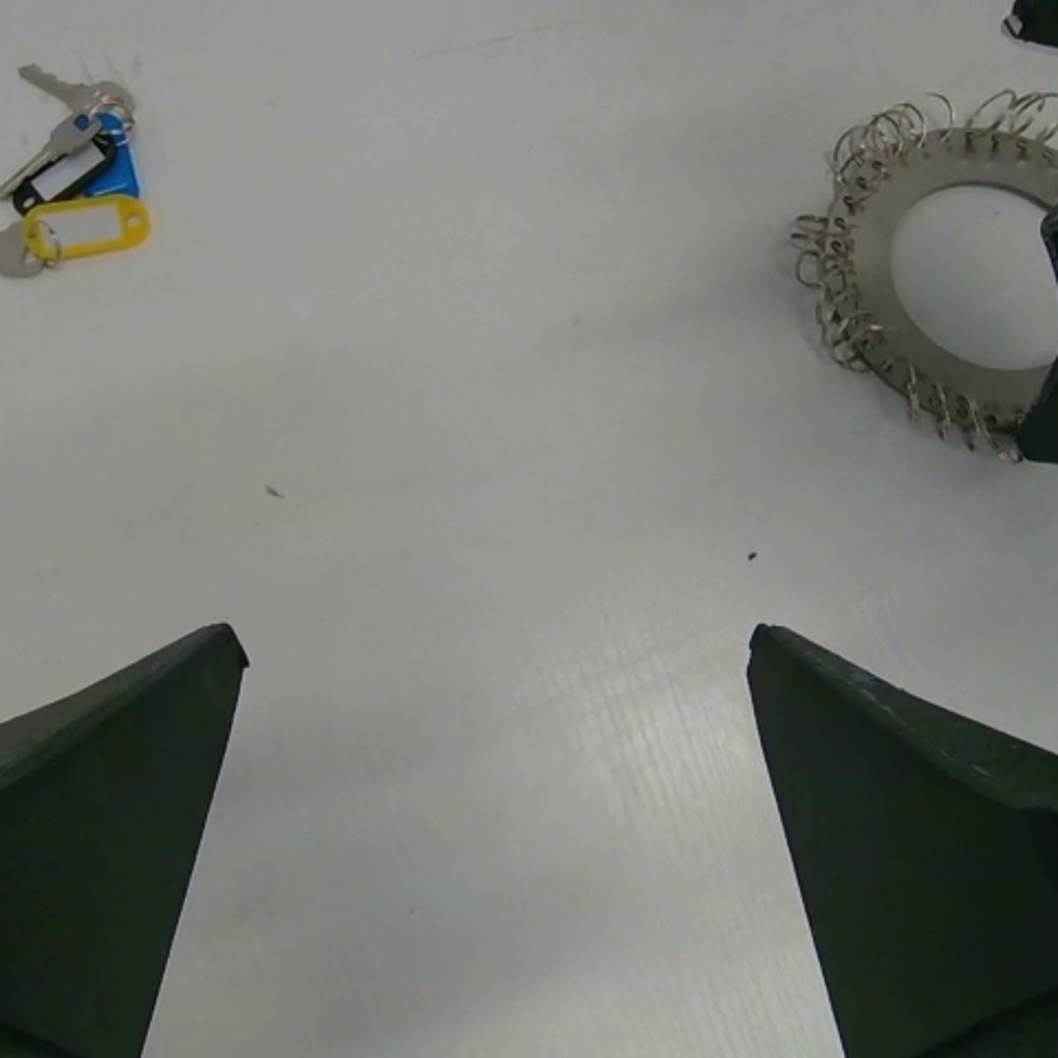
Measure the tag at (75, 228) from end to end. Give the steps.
Actual size ≈ 4.8 cm
Edge pixels: (25, 236), (149, 218)
Size in the image = √((149 − 25)² + (236 − 218)²) = 125 px
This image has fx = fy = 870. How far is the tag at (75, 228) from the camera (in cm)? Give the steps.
Depth = focal length × actual size / size in the image = 870 × 4.8 / 125 = 33.4 cm
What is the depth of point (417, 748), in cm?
29.6
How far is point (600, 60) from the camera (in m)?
0.37
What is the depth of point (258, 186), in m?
0.35
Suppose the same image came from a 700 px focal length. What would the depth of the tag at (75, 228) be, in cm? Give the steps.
Depth = focal length × actual size / size in the image = 700 × 4.8 / 125 = 26.9 cm
